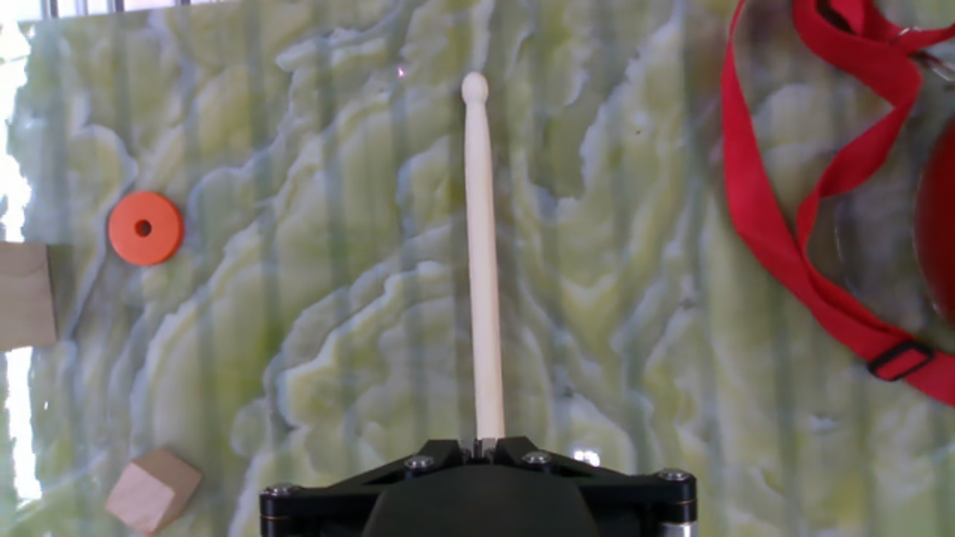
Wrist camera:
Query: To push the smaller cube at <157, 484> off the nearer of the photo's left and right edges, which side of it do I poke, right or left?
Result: right
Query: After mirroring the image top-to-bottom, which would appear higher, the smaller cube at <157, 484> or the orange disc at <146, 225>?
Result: the smaller cube
